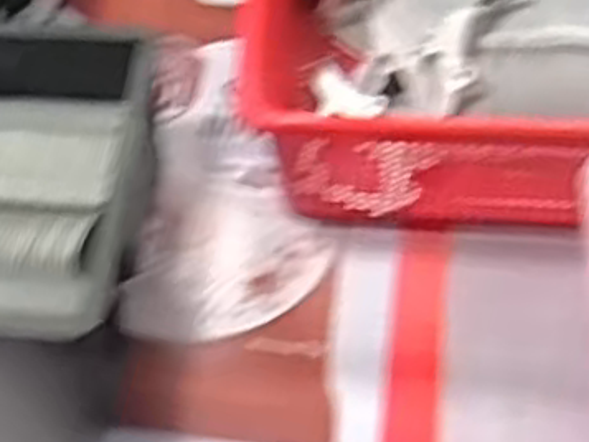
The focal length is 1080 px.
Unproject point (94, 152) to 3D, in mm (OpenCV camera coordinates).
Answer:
(-137, -47, 735)

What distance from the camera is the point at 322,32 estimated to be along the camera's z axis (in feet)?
2.926

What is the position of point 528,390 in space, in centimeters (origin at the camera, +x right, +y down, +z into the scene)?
(14.3, 10.6, 69.9)

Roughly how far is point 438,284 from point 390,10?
0.206 meters

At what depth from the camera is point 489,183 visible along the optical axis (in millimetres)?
789

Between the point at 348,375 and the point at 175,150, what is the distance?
0.738ft

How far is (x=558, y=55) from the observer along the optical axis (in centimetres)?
79.5

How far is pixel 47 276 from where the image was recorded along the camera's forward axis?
0.714 metres

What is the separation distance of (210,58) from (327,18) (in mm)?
99

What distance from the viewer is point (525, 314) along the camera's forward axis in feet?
2.432

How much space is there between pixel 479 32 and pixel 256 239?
0.214 meters

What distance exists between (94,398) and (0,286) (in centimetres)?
10.3

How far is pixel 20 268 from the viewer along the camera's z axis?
71.7 cm

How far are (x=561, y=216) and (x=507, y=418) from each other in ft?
0.565

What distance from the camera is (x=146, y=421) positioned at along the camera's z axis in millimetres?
681

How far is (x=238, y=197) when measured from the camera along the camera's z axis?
0.793 meters

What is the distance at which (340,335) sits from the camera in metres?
0.714

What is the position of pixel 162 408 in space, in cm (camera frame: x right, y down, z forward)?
(-8.5, 12.0, 68.6)
